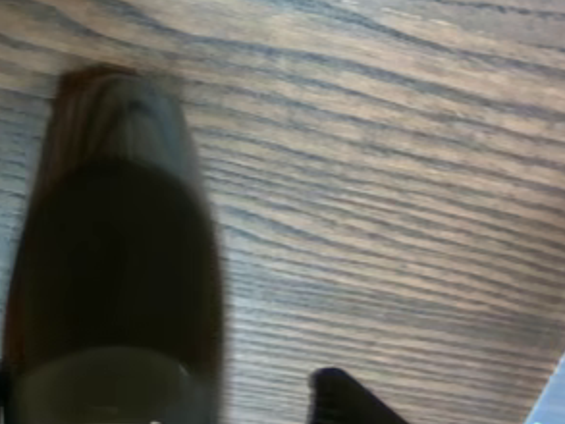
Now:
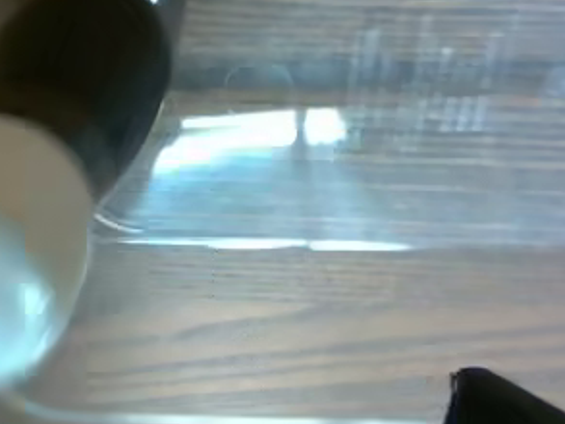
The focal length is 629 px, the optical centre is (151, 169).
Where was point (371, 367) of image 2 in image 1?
out of view
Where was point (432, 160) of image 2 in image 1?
out of view
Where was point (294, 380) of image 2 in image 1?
out of view
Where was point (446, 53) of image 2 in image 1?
out of view
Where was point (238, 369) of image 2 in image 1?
out of view
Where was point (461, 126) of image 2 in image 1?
out of view
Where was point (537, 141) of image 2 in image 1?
out of view
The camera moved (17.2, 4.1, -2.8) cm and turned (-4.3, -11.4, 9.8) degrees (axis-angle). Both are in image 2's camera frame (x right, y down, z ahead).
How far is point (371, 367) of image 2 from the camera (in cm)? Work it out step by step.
Match in image 1: out of view, so can't triangulate
Estimated depth ≈ 23.2 cm
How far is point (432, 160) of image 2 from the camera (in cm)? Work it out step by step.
Match in image 1: out of view, so can't triangulate
Estimated depth ≈ 18.8 cm
